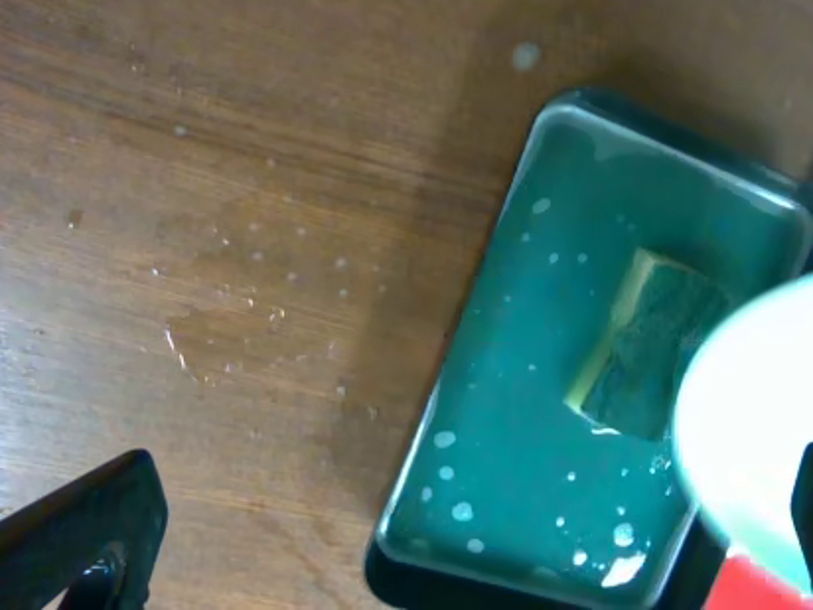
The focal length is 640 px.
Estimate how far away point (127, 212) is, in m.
0.306
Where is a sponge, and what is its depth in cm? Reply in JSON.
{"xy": [667, 305], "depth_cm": 34.3}
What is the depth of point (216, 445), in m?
0.330
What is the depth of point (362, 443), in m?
0.343
